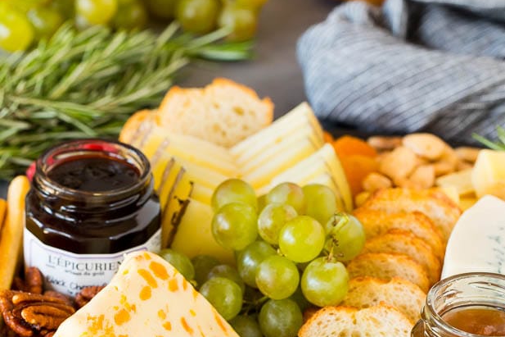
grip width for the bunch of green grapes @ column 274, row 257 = 0.07 metres
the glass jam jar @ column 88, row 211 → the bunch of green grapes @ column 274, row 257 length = 0.09 metres
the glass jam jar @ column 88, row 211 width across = 0.06 metres
